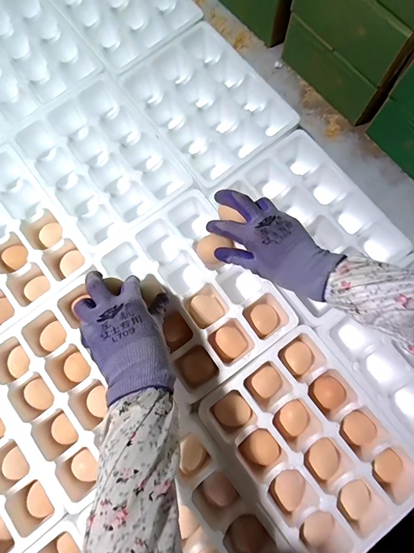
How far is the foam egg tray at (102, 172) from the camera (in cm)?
52.1
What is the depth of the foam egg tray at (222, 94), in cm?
53.3
